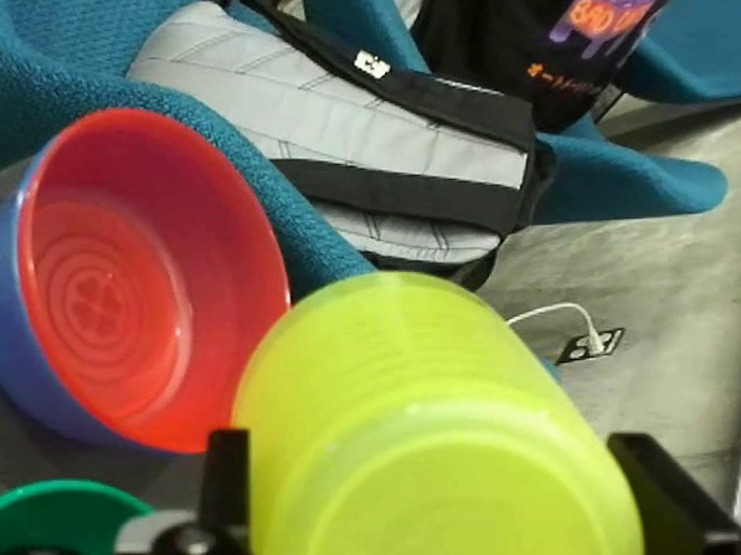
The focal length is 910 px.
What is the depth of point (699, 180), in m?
1.358
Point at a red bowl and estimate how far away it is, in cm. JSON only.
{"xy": [154, 282], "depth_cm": 35.7}
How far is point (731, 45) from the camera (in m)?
2.439
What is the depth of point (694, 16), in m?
2.496
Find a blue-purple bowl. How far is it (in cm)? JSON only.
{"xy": [5, 308], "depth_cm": 27.6}
